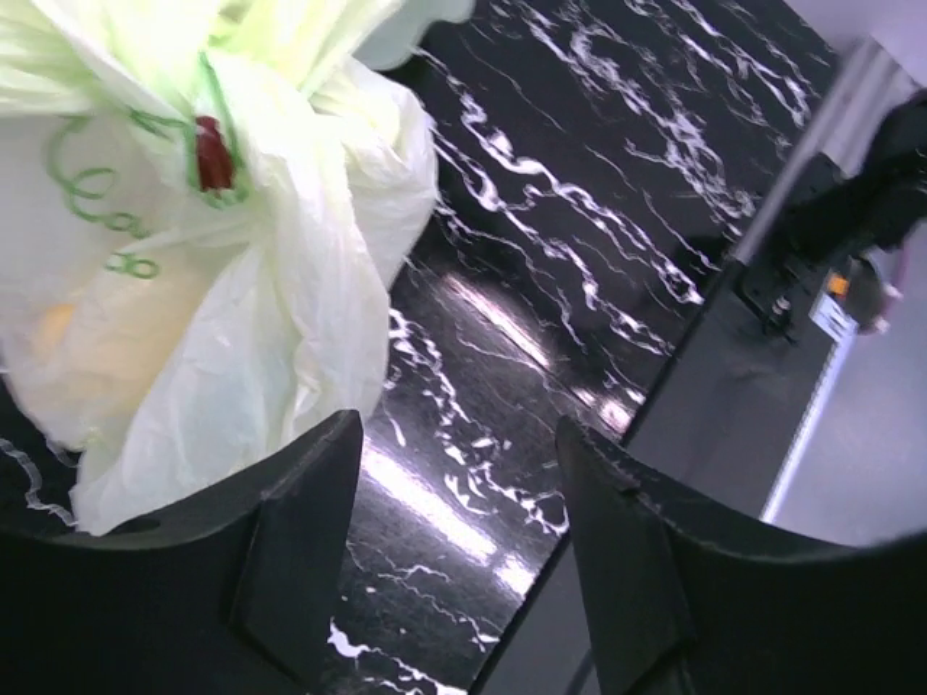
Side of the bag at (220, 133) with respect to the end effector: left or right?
left

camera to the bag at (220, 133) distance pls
Close to 5.6 inches.

